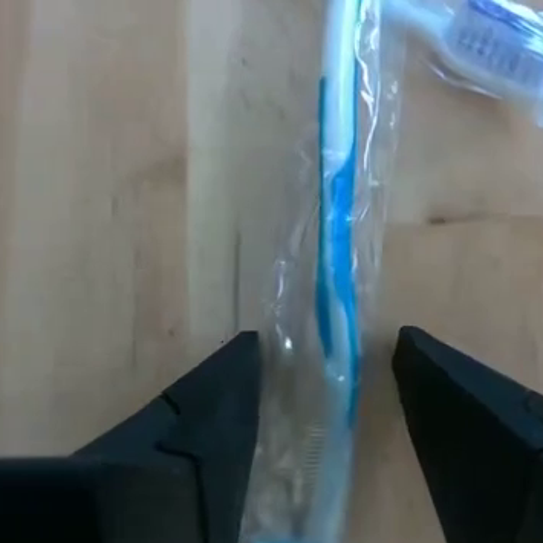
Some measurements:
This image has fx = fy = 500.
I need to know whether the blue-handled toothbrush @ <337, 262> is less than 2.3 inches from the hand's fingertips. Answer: Yes.
